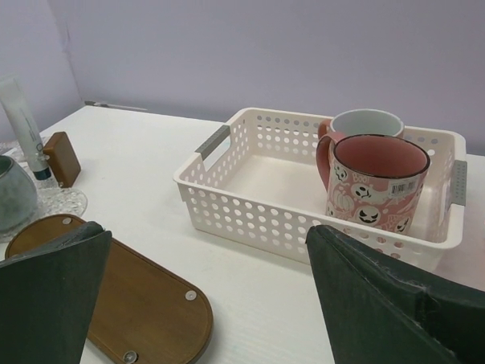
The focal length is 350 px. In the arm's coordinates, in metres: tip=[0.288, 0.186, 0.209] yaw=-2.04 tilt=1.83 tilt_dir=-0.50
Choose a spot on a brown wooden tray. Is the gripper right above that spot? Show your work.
Brown wooden tray: pixel (152, 316)
Going straight down, the gripper lands: below the image
Gap right in the image ≈ -0.080 m
Gap up in the image ≈ 0.089 m
Image right, in the arm's axes = (cos(yaw), sin(yaw)) = (cos(-2.04), sin(-2.04)) = (-0.452, -0.892)
Image up, in the arm's axes = (-sin(yaw), cos(yaw)) = (0.892, -0.452)
Move = gap right * image right + gap up * image up = -0.080 * (-0.452, -0.892) + 0.089 * (0.892, -0.452) = (0.116, 0.031) m
Target = tip + move = (0.288, 0.186) + (0.116, 0.031) = (0.404, 0.217) m
Distance to move = sqrt(0.116^2 + 0.031^2) = 0.120 m
Lined up (within 0.02 m)? 0.120 >= 0.02, so no
